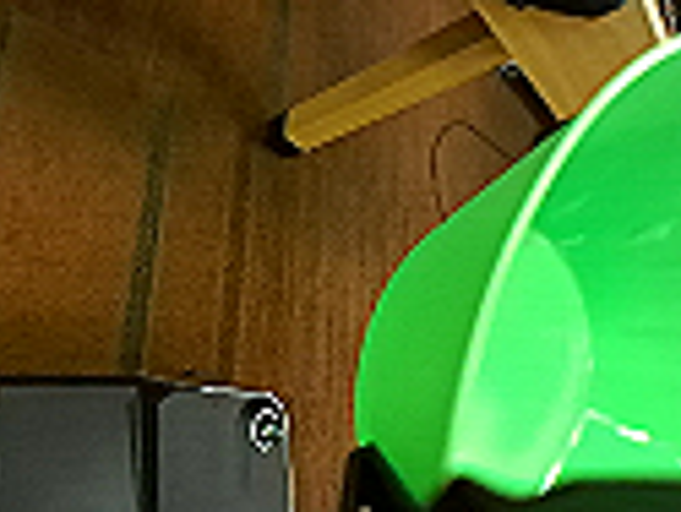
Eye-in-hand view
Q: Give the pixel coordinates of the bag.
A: I'd need a view that shows the bag, and this one doesn't.
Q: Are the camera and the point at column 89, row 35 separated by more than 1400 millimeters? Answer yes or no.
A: no
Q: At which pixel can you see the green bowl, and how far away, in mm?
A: column 607, row 275, 189 millimeters
